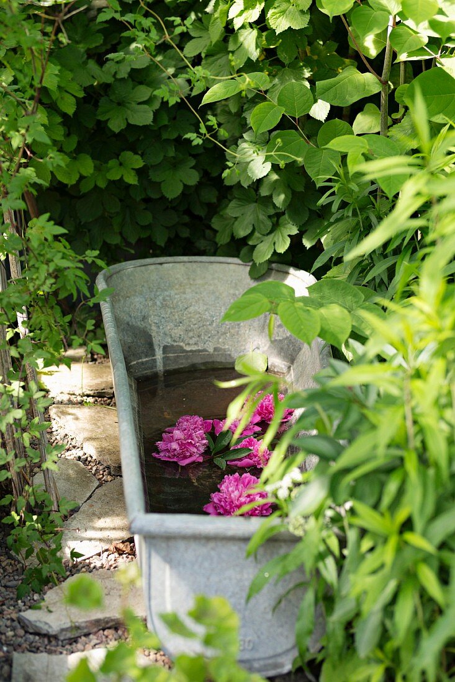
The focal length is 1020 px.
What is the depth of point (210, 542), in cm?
187.7
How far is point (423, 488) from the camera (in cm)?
172.4
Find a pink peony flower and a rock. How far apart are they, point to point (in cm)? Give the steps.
Pink peony flower: pixel (237, 497), depth ≈ 229.2 cm
Rock: pixel (78, 618), depth ≈ 215.5 cm
Difference across the image ≈ 41.2 cm
Depth difference = 229.2 - 215.5 = 13.7 cm
Straight-line distance = √(difference across the image² + depth difference²) = √(41.2² + 13.7²) = 43.4 cm
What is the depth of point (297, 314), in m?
2.02
